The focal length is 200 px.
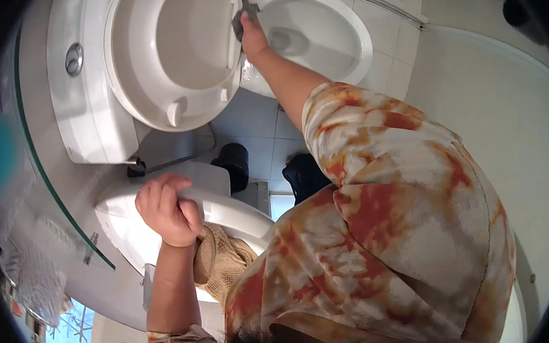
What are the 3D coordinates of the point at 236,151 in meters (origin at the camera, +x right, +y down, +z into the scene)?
(-0.223, -0.115, 1.122)

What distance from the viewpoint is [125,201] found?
263 mm

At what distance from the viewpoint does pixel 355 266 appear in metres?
0.124

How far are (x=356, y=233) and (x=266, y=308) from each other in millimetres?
117

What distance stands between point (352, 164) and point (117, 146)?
291 mm

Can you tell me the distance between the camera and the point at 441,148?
0.104m

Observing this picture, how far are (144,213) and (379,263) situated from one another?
0.297 meters

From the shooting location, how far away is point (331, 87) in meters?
0.255

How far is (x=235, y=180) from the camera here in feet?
2.944

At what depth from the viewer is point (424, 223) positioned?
0.090 meters

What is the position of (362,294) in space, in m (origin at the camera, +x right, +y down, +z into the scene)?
(0.060, 0.083, 0.104)

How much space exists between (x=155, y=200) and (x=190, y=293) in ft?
0.526

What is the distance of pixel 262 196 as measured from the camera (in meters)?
1.163

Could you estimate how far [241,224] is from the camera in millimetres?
294

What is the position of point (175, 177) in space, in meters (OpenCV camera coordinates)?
(-0.140, 0.008, 0.253)

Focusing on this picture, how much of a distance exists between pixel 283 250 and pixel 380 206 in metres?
0.125

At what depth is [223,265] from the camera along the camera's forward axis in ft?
1.793
